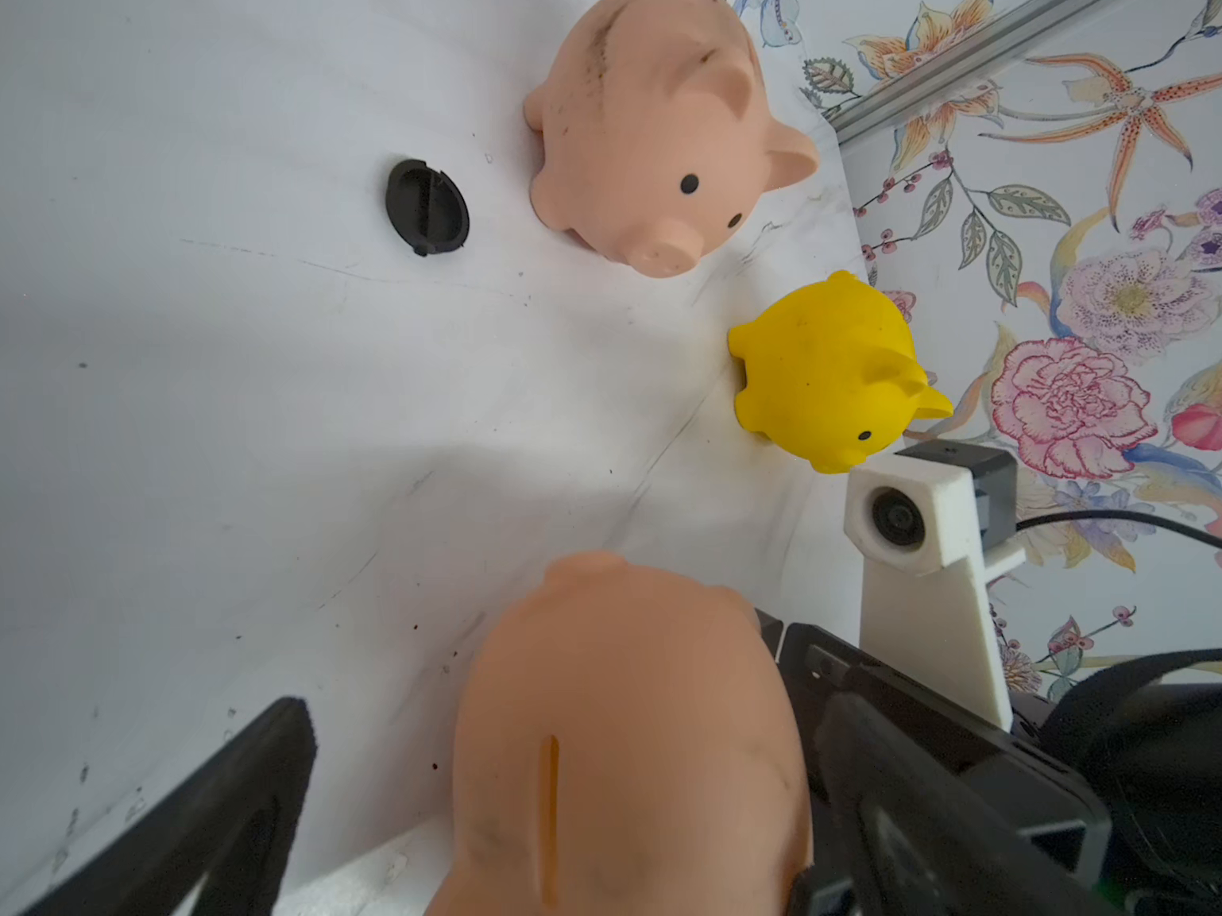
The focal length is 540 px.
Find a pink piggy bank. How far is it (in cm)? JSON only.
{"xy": [669, 149], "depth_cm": 20.7}
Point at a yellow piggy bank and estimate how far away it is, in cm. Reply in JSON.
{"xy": [833, 394], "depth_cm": 31.4}
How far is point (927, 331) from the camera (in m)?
0.705
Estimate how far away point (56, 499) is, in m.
0.124
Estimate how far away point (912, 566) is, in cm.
17.0
